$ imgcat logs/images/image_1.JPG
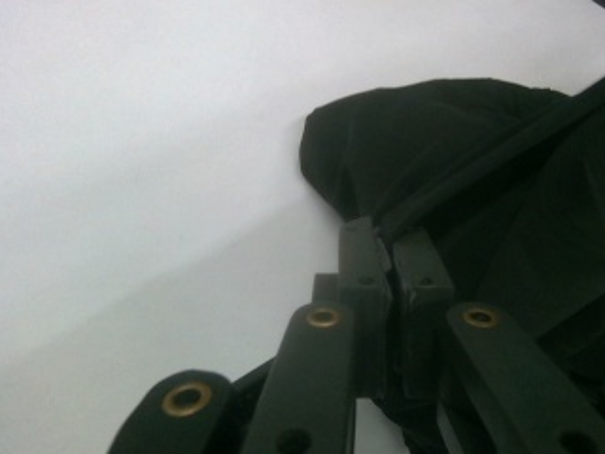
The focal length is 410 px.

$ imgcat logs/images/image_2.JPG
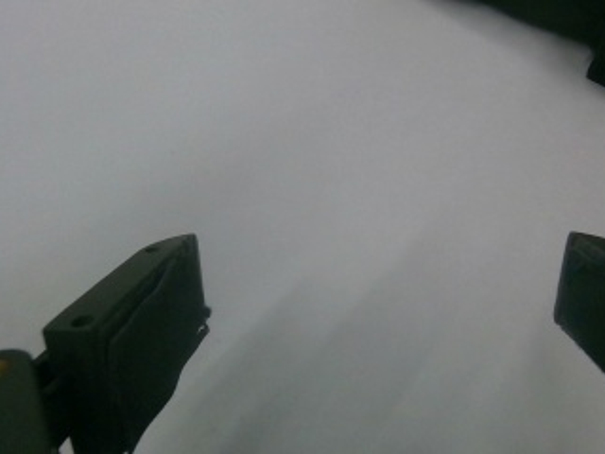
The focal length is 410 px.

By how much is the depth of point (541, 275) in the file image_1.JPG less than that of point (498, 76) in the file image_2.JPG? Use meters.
0.048 meters.
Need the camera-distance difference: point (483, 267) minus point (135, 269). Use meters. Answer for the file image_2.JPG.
Approx. 0.067 meters.
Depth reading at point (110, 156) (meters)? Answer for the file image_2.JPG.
Approx. 0.173 meters.
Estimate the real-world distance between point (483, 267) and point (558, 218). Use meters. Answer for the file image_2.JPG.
Approx. 0.043 meters.
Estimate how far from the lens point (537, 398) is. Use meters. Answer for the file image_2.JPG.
Approx. 0.121 meters.
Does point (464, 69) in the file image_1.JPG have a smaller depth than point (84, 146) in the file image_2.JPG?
No.
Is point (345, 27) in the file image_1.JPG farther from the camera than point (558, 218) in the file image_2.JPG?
Yes.
